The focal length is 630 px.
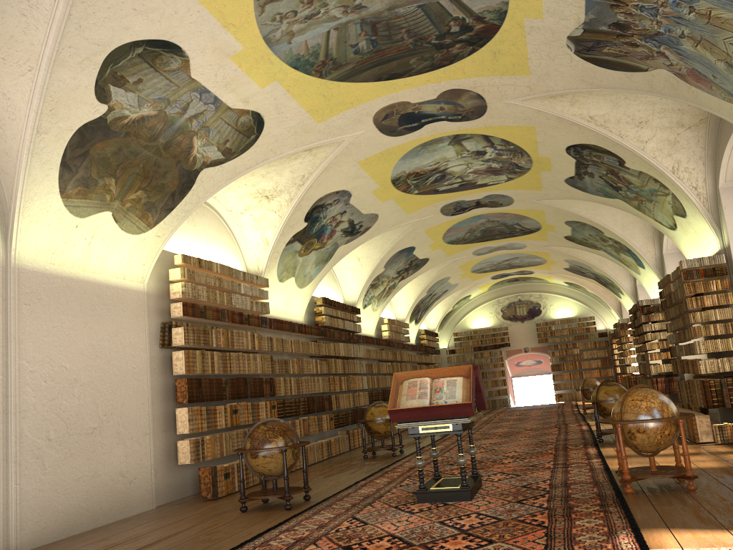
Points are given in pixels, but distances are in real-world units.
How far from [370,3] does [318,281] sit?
11.3 m

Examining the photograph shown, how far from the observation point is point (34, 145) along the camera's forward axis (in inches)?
353

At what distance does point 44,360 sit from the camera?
9.60 m

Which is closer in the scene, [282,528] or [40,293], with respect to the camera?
[282,528]

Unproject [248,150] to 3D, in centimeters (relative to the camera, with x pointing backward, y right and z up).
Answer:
(-1260, -235, 272)

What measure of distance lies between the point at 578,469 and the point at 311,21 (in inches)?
343

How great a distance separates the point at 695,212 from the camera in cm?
1408

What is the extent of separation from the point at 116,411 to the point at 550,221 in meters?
17.0

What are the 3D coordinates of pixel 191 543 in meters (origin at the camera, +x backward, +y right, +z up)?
(-8.23, -2.27, -3.32)

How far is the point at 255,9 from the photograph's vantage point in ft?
30.2

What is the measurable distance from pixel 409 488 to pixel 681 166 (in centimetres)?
891

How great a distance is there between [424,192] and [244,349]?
747 centimetres

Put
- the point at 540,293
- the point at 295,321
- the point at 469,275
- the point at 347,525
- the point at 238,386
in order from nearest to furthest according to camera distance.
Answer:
1. the point at 347,525
2. the point at 238,386
3. the point at 295,321
4. the point at 469,275
5. the point at 540,293

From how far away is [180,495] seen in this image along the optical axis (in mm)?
12570

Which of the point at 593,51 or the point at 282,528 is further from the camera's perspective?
the point at 593,51

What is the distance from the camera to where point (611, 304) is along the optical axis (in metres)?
36.1

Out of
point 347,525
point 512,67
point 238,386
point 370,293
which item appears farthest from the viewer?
point 370,293

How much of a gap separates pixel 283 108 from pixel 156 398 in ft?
19.9

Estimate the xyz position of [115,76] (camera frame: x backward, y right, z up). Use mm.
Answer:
(-9150, -3617, 3036)

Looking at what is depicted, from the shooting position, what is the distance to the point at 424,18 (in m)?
10.1

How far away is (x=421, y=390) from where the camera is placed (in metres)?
9.52

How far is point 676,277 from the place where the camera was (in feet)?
48.6

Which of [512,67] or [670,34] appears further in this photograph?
[512,67]
